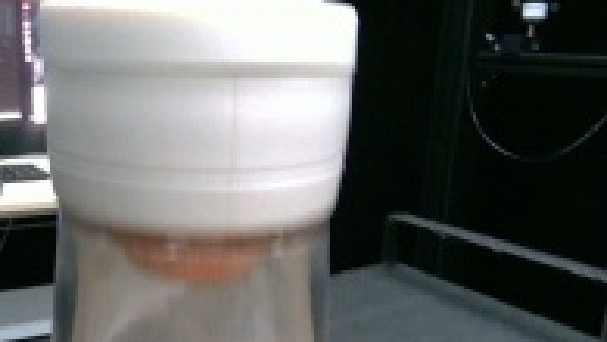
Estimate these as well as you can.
Which one is more in the foreground, the spot at column 393, row 129 or the spot at column 571, row 250? -> The spot at column 571, row 250 is closer.
Which one is more in the foreground, the spot at column 521, row 82 or the spot at column 393, row 172? -> The spot at column 521, row 82 is closer.
how far away is the spot at column 412, row 119 from the spot at column 393, row 172 -> They're about 0.13 m apart.
Tell me the distance from the viewpoint to the spot at column 412, row 119. -> It's 1.55 m away.
